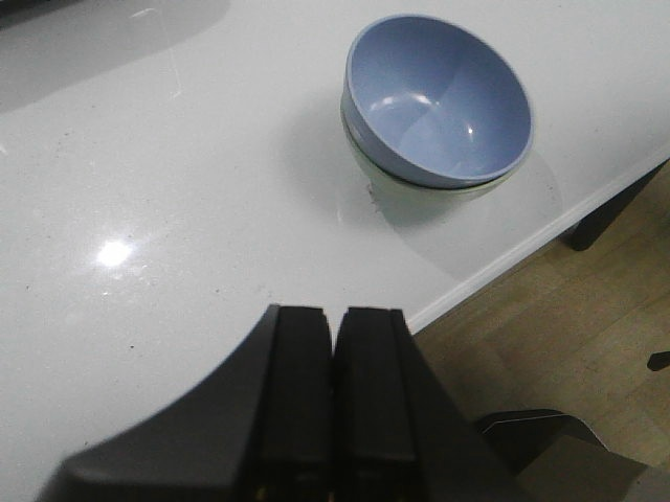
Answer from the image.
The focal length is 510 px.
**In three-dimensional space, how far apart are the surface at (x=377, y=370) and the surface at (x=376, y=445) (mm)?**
Around 19 millimetres.

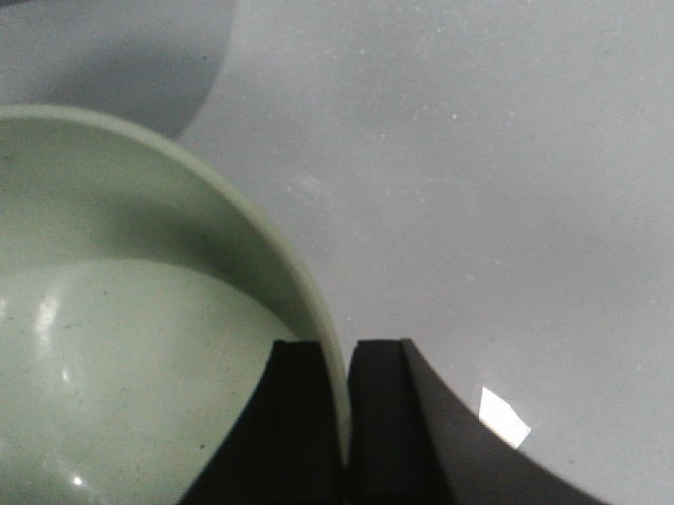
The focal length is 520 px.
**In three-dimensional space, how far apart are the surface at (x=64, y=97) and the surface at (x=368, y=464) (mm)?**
Around 154 millimetres.

